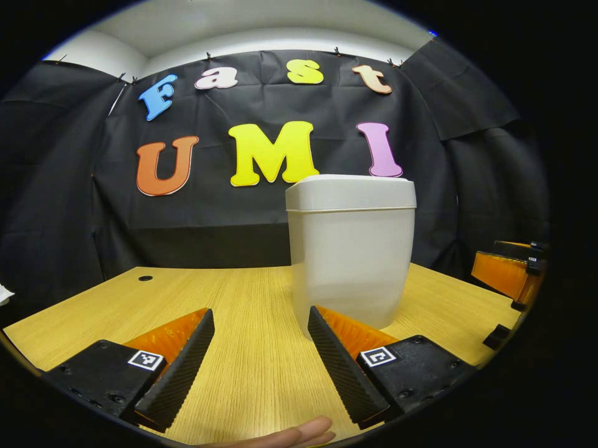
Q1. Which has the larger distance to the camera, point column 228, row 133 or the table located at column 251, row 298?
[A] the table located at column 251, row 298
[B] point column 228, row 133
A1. [B]

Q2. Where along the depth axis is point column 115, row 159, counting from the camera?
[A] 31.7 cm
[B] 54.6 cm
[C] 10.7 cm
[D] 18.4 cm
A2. [B]

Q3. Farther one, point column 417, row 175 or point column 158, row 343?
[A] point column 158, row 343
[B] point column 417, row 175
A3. [B]

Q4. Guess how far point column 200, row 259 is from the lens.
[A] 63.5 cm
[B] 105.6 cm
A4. [A]

